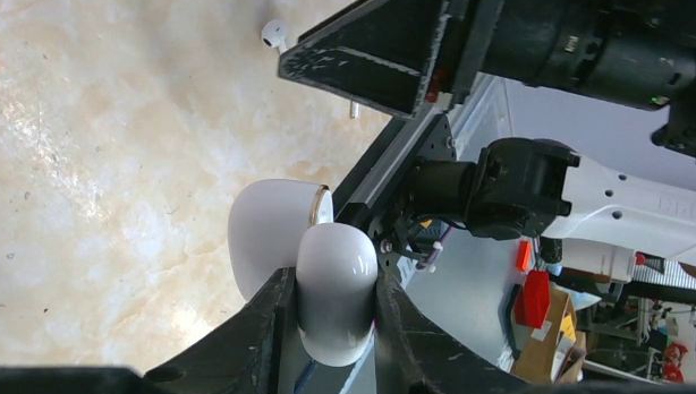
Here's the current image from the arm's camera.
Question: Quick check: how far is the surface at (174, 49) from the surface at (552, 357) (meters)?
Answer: Roughly 3.168 meters in a straight line.

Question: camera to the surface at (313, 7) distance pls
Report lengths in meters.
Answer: Somewhere near 0.380 meters.

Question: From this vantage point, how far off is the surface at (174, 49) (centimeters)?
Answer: Roughly 28.2 centimeters.

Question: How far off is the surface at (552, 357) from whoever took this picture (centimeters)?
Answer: It's roughly 295.1 centimeters from the lens.

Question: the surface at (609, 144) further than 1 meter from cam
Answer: no

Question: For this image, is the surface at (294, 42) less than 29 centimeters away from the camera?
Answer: no

